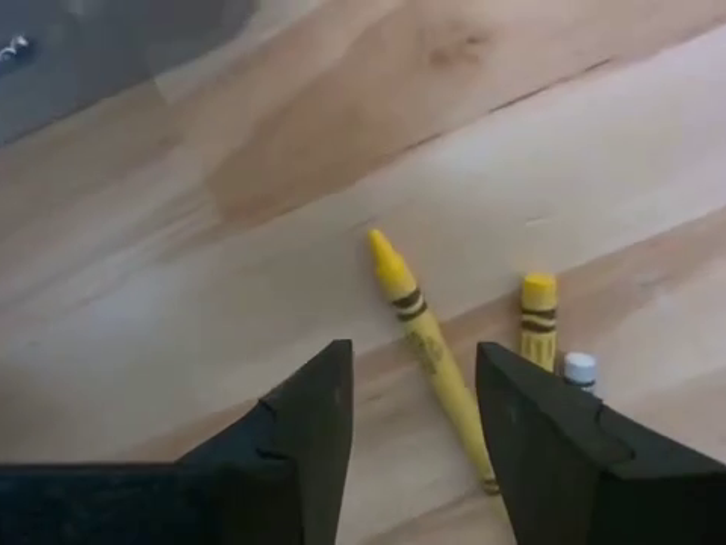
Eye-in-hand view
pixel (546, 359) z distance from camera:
13.1 centimeters
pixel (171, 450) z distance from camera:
14.4 centimeters
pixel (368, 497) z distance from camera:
14.9 centimeters
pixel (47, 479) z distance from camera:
3.5 centimeters
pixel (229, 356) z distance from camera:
13.6 centimeters
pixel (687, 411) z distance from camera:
14.2 centimeters
